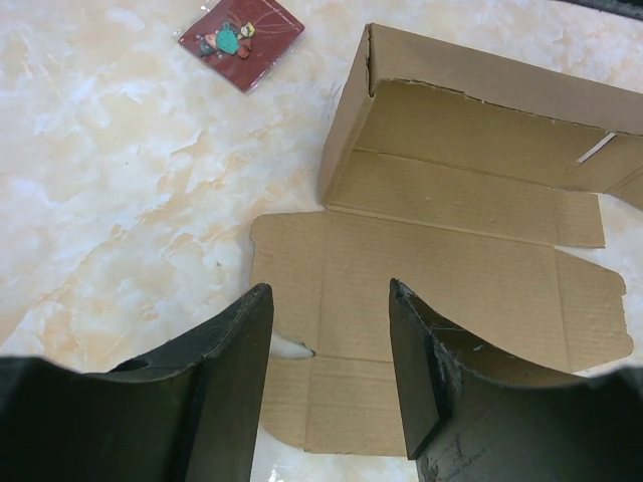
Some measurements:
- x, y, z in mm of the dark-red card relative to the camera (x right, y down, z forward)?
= [-58, -141, 270]
